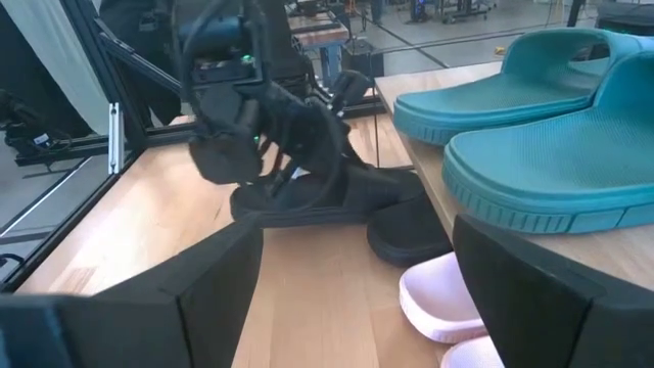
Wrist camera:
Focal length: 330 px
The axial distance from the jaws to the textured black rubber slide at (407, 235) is 22.5 centimetres.
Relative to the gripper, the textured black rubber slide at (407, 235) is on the right.
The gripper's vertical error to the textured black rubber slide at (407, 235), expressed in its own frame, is 12.4 centimetres down.
